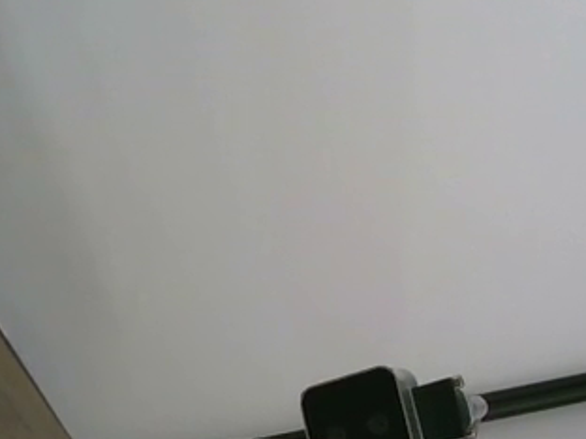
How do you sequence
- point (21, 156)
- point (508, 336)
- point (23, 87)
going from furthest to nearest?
1. point (508, 336)
2. point (21, 156)
3. point (23, 87)

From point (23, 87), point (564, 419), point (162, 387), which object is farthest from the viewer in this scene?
point (564, 419)

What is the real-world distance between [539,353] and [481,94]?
44.0cm

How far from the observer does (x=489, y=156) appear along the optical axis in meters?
0.689

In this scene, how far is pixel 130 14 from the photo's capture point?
52.9 centimetres

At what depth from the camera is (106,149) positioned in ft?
1.965

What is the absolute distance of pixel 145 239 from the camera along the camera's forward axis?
2.202 ft

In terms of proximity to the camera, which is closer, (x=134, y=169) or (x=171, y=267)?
(x=134, y=169)

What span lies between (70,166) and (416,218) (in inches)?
12.86

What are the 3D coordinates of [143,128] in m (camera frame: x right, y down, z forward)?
(-0.119, -0.071, 0.594)

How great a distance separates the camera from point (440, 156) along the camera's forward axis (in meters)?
0.676

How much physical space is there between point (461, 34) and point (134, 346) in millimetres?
445

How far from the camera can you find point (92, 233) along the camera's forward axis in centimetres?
65.5

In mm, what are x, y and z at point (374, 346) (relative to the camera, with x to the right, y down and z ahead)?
(96, 149, 854)

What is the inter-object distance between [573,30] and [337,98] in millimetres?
201

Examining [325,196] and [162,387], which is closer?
[325,196]

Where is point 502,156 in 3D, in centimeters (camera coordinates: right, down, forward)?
(19.5, -5.8, 69.2)

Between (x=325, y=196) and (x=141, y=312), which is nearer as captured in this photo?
(x=325, y=196)

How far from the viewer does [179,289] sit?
724 millimetres

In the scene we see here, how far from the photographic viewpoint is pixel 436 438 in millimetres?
266

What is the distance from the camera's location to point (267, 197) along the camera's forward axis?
669 mm

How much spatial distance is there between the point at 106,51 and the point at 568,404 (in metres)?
0.762

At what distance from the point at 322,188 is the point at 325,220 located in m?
0.041
